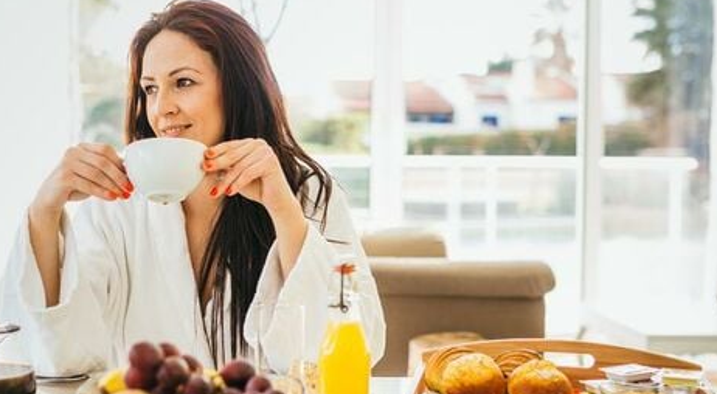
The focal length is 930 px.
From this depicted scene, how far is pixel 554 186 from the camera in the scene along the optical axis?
5.05 meters

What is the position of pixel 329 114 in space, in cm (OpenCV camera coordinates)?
(-15, -43, 482)

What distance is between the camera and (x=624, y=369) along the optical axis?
1.19 meters

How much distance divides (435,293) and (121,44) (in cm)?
241

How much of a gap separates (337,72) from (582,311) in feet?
5.83

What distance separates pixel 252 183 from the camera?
4.43 feet

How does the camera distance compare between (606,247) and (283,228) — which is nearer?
(283,228)

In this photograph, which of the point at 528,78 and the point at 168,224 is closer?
the point at 168,224

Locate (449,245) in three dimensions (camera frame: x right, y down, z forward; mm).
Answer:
(499, 271, 5165)

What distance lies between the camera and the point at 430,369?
1155 millimetres

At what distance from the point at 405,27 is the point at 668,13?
1382 millimetres

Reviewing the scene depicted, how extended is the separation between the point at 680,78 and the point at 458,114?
1183 millimetres

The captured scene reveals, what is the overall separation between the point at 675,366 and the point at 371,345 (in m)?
0.42

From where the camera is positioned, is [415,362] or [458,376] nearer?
[458,376]

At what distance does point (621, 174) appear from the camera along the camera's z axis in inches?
199

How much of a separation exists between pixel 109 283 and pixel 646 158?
405 centimetres

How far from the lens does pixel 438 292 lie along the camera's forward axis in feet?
9.54

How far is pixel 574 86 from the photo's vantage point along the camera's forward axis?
195 inches

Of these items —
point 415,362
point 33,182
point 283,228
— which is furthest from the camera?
point 33,182

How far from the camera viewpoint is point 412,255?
11.1 feet

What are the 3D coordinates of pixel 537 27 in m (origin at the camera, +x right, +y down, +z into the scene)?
(0.92, -0.88, 4.91)

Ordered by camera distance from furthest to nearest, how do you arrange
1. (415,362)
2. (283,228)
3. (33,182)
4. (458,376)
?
(33,182) > (415,362) > (283,228) > (458,376)

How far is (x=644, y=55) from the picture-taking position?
196 inches
